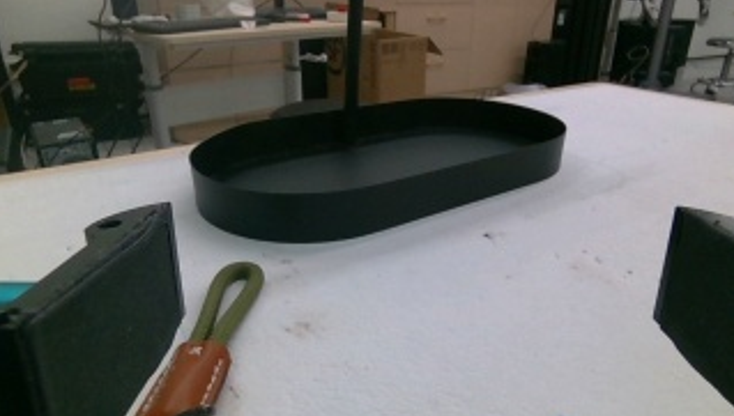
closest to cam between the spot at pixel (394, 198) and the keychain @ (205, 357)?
the keychain @ (205, 357)
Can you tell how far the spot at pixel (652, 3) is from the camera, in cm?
352.9 cm
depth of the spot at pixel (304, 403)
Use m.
0.174 m
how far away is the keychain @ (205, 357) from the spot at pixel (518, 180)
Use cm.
24.9 cm
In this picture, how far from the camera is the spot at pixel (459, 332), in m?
0.209 m
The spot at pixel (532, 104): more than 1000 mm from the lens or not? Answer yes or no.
no
